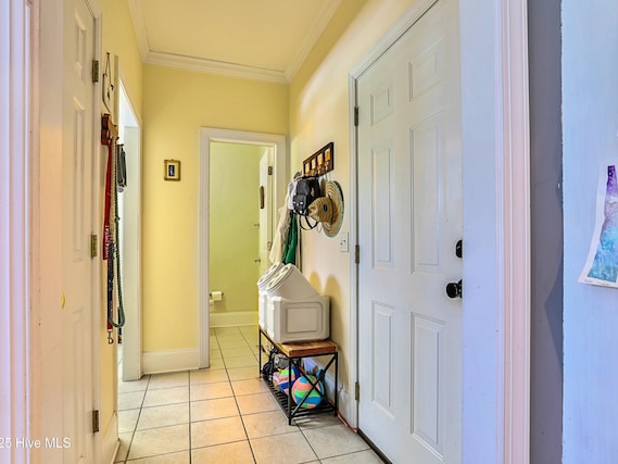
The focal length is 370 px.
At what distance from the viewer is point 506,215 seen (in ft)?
2.51

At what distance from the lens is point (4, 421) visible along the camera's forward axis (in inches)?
27.3

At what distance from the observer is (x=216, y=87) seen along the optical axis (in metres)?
3.47

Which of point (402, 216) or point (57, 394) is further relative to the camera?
point (402, 216)

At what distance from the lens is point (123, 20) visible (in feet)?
7.77

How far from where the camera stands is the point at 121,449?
2.05 meters

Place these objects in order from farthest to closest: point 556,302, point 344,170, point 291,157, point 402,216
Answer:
point 291,157
point 344,170
point 402,216
point 556,302

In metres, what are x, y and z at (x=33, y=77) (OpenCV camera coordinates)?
(-0.54, -0.30, 0.73)

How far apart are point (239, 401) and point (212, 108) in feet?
8.27

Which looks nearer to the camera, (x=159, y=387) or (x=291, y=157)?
(x=159, y=387)

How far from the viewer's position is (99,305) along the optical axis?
1.71 metres

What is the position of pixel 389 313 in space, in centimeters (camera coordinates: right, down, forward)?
(41, 42, 187)

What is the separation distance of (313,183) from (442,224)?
140cm

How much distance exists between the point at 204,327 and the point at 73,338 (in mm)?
2048

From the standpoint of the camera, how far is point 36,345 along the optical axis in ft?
2.45

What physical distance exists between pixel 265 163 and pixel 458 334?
307 cm

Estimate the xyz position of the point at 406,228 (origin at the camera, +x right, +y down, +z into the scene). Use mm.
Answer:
(458, -15, 1712)

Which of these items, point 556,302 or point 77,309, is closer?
point 556,302

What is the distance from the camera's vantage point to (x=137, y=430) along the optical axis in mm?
2249

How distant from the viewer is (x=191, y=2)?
2.56 metres

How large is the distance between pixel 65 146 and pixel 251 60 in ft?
8.12

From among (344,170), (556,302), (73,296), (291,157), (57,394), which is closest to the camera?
(556,302)

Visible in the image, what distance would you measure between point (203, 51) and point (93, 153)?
1989mm
